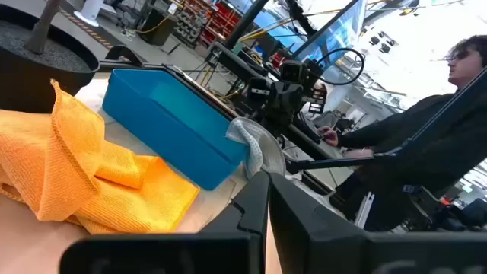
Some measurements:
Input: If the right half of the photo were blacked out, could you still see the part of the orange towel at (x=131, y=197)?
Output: yes
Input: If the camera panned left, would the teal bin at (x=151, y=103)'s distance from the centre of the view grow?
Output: no
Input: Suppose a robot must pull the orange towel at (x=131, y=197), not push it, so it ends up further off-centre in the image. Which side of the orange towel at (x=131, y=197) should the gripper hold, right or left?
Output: left
